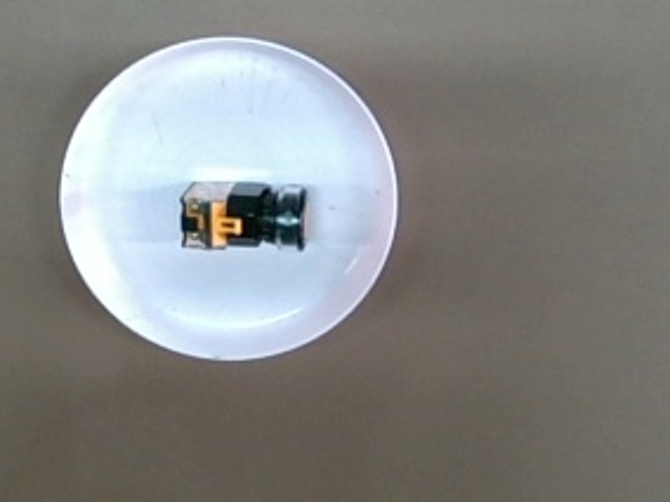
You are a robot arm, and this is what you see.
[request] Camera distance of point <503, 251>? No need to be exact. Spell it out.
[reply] five hundred thirty-eight millimetres
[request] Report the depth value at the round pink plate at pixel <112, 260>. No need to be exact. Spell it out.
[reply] five hundred eighteen millimetres
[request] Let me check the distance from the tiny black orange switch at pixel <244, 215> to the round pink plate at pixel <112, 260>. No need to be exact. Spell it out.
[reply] ninety-three millimetres
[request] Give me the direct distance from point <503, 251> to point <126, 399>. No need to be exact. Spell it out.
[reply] two hundred forty-three millimetres
